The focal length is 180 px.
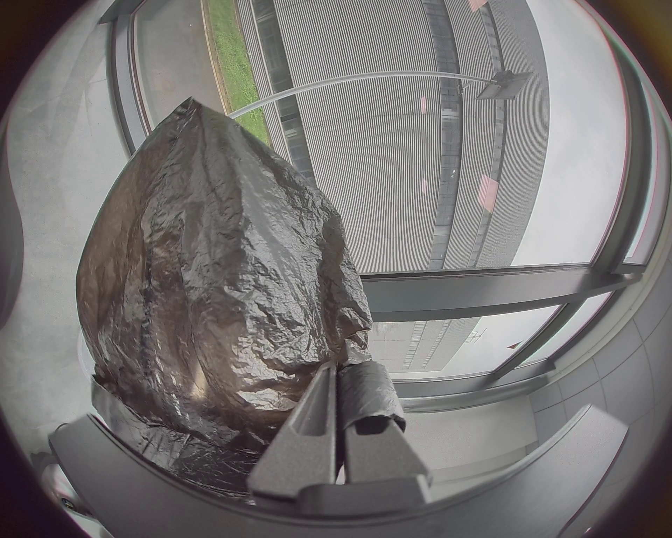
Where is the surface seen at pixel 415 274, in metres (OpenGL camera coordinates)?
(0.296, -0.016, -0.647)

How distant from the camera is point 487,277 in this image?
1.881 ft

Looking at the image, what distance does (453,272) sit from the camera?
24.31 inches

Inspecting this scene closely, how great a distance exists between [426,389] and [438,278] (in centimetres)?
161.5

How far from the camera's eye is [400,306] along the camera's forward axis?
570mm

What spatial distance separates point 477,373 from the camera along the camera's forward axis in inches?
56.18

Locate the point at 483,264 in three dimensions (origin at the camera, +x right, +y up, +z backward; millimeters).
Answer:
(584, 22, -595)

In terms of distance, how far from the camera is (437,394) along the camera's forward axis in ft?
5.008

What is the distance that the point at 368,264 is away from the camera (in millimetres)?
675

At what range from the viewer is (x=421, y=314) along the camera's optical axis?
55.4 cm

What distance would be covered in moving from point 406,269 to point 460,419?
217.0 cm

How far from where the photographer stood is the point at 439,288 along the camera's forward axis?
1.935ft

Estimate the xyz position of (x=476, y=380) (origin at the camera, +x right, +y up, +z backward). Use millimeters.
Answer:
(1471, -1156, -1427)

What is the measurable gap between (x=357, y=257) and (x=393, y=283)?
0.162 meters

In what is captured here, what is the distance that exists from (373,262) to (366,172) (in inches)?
12.62

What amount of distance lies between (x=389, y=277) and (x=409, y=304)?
0.445ft

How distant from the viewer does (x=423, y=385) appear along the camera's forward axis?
1.561 m
